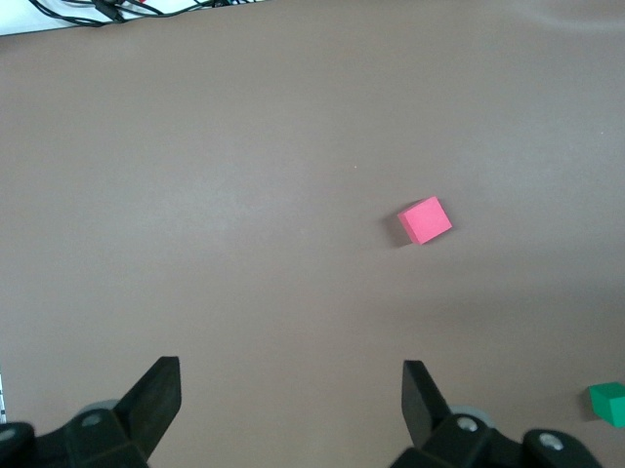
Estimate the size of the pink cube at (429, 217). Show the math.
Actual size ≈ 6.7 cm
Endpoints: (406, 230), (443, 210)
Size in pixels = √((443 − 406)² + (230 − 210)²) = 42 px
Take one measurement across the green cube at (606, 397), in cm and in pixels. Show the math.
Actual size ≈ 6.2 cm
Endpoints: (606, 383), (606, 420)
Size in pixels = 420 − 383 = 37 px
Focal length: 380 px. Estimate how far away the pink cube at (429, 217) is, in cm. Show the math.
Distance from the camera = focal length × actual size ÷ size in pixels = 380 × 6.7 ÷ 42 = 60.6 cm
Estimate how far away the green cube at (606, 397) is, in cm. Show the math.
Distance from the camera = focal length × actual size ÷ size in pixels = 380 × 6.2 ÷ 37 = 63.7 cm
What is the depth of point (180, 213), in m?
0.695
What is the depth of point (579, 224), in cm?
66.5
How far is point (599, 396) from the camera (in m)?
0.651
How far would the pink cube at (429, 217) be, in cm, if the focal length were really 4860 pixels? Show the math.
Distance from the camera = focal length × actual size ÷ size in pixels = 4860 × 6.7 ÷ 42 = 775.3 cm
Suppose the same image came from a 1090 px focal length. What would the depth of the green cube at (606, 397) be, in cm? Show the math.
Distance from the camera = focal length × actual size ÷ size in pixels = 1090 × 6.2 ÷ 37 = 182.6 cm
